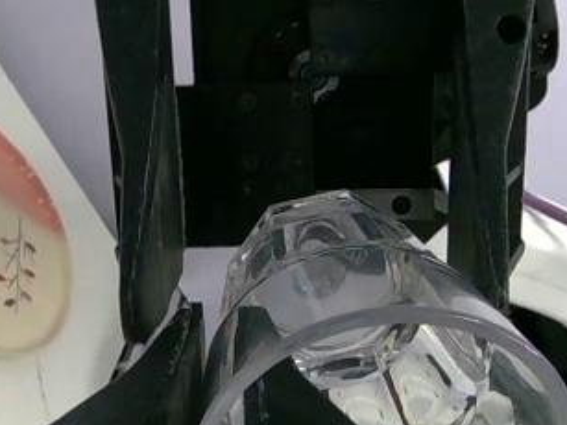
What's the depth to the spot at (21, 364)? Answer in metres. Use a full sentence.
The depth of the spot at (21, 364) is 0.543 m.
What's the depth to the spot at (117, 424)? Answer in metres. Use a full sentence.
As far as I can tell, the spot at (117, 424) is 0.085 m from the camera.
I want to know how far the spot at (74, 316) is from the camera. Answer in metres. Use a full sentence.
The depth at the spot at (74, 316) is 0.636 m.
How far from the camera would you say the spot at (272, 263) is? Answer in metres. Use a full sentence.
The estimated depth of the spot at (272, 263) from the camera is 0.135 m.
How much distance separates the camera from the spot at (418, 387)? Answer in metres. Use a full sentence.
The camera sees the spot at (418, 387) at a depth of 0.133 m.
From this vantage point, how far off is the spot at (553, 322)? Answer in metres. Use a full sentence.
The z-distance from the camera to the spot at (553, 322) is 0.463 m.
Is the spot at (109, 333) less than 0.4 m out from the lens?
Nope.
What is the true 3D distance from the spot at (109, 333) to the spot at (553, 322)? Answer in metres. Use a full sentence.
A straight line from the spot at (109, 333) to the spot at (553, 322) would be 0.404 m long.
